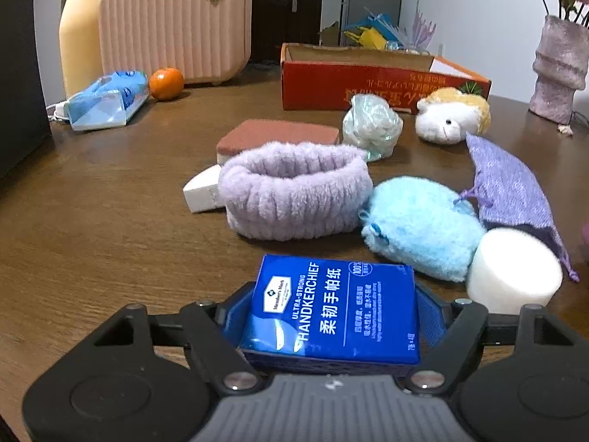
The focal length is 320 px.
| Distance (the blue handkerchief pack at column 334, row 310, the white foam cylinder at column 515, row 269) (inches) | 4.3 |
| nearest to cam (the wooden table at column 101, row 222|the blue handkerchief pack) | blue handkerchief pack |
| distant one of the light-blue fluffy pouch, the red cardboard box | red cardboard box |
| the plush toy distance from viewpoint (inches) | 13.8 |
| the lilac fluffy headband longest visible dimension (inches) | 3.7 |
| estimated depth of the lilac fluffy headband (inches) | 7.1 |
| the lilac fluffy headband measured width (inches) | 2.5 |
